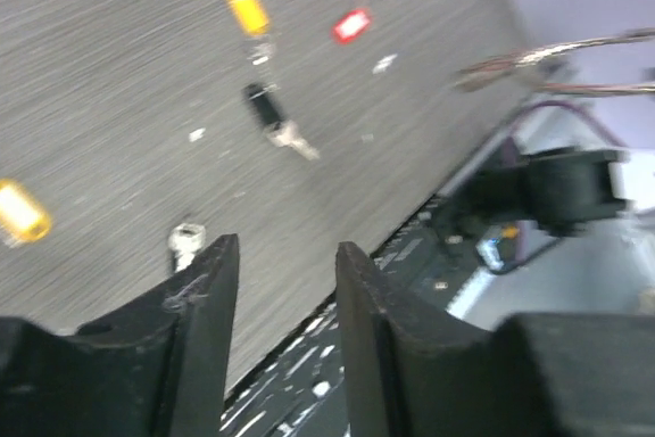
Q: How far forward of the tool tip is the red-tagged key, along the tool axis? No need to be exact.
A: 36 cm.
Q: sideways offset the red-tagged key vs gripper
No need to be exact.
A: 7 cm right.
